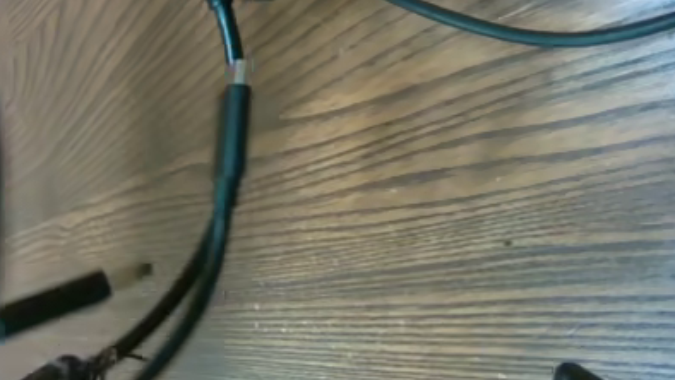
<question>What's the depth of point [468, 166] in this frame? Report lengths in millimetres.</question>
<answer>Point [468, 166] sits about 189 mm away.</answer>
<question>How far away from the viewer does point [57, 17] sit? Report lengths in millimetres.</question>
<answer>The camera is 348 mm from point [57, 17].</answer>
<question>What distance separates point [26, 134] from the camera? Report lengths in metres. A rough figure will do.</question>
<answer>That's 0.42 m.</answer>
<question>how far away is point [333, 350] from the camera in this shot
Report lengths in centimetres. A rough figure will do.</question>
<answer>Looks like 25 cm.</answer>
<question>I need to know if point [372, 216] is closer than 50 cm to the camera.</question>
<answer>yes</answer>
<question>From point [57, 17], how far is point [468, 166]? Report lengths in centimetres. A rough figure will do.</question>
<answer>Roughly 29 cm in a straight line.</answer>
